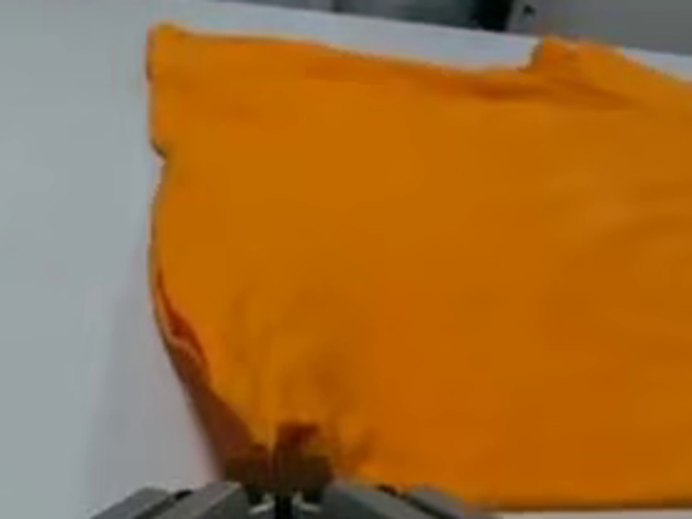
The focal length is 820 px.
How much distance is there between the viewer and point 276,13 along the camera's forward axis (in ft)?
2.256

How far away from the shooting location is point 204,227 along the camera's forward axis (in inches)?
14.64

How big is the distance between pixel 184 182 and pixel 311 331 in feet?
0.400

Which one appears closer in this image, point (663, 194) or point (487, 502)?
point (487, 502)

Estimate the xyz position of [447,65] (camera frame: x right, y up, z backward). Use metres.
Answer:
(0.078, 0.153, -0.666)

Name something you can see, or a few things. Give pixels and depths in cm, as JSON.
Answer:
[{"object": "shirt", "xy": [549, 276], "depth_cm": 40.4}]

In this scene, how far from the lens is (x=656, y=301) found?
1.341 ft

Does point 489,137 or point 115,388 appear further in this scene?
point 489,137

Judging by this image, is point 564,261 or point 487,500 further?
point 564,261

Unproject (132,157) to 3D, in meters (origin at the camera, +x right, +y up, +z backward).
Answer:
(-0.116, 0.055, -0.430)

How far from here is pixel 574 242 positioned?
437 mm

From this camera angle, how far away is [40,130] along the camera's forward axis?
1.421 ft

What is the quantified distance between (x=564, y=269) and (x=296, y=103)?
200 millimetres

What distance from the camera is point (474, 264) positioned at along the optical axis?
400mm

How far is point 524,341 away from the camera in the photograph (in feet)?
1.173

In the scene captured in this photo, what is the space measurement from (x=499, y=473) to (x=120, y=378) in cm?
13.7

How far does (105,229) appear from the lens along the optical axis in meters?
0.366

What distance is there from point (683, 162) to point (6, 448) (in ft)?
1.517
